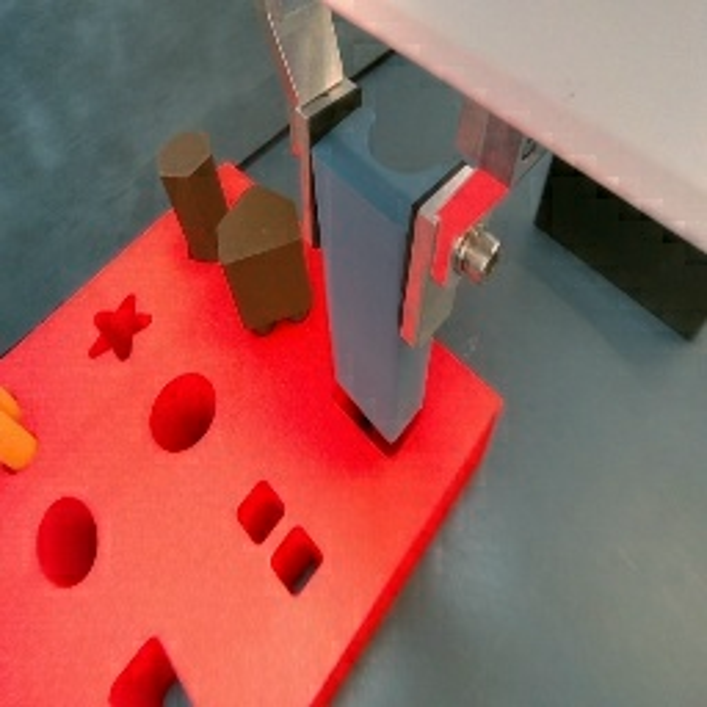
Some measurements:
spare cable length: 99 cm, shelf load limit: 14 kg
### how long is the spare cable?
the spare cable is 99 cm long.

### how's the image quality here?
it's a bit soft and low-res, but the main objects are still easy to make out.

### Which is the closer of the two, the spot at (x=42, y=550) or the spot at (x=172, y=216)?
the spot at (x=42, y=550)

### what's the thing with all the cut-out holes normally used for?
fitting matching shapes into holes

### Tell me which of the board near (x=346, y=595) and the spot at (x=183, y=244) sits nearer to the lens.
the board near (x=346, y=595)

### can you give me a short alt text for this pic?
gripper holding a blue block over a red shape board

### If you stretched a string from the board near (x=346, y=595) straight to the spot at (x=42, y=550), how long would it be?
0.148m

